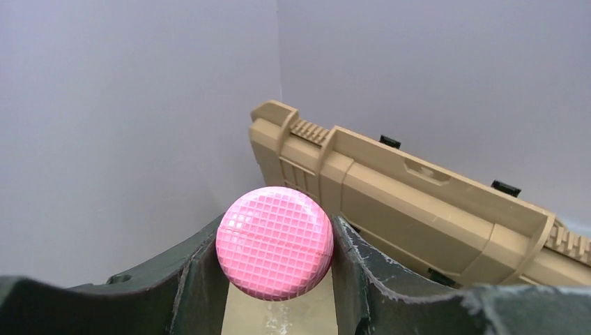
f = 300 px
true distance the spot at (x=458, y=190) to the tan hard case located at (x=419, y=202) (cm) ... 3.7
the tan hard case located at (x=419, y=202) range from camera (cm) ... 28.7
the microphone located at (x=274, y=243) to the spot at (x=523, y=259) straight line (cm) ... 24.6
